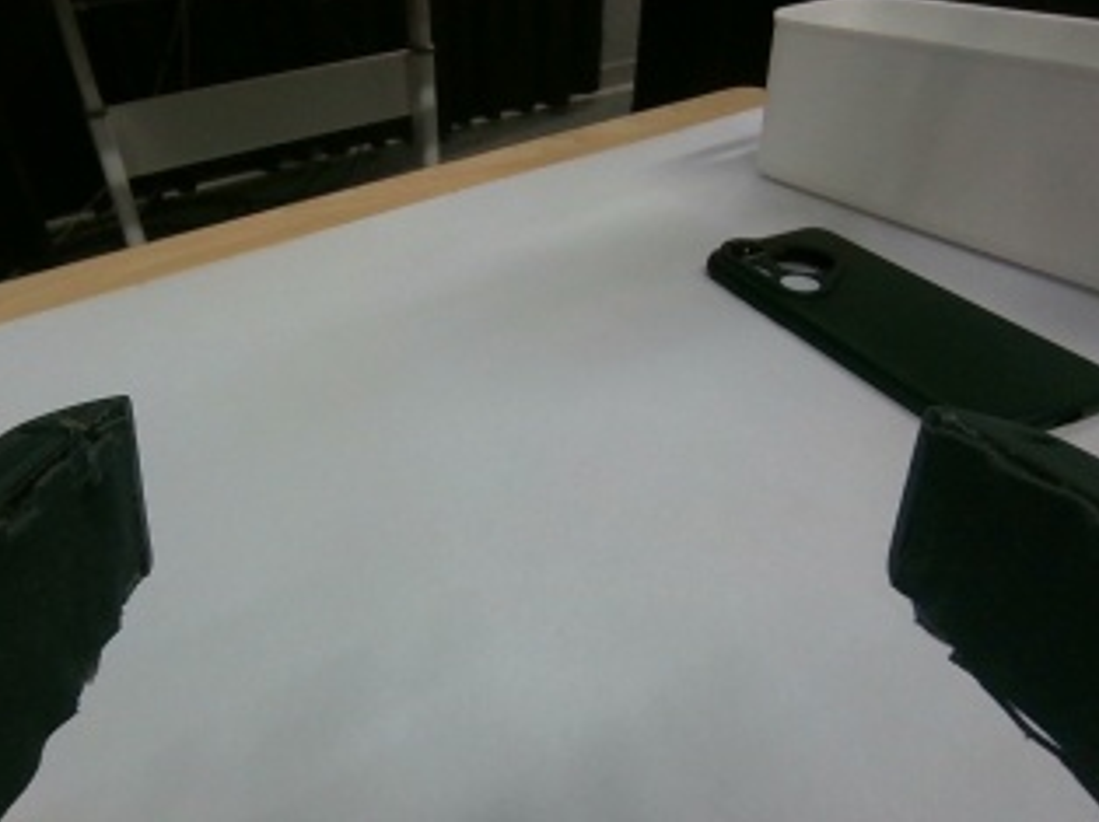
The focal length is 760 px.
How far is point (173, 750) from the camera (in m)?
0.196
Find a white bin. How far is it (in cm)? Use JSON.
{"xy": [985, 124], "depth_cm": 36.0}
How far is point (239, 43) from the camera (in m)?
1.806
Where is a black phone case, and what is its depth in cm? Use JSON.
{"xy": [915, 341], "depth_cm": 31.3}
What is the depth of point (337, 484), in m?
0.273
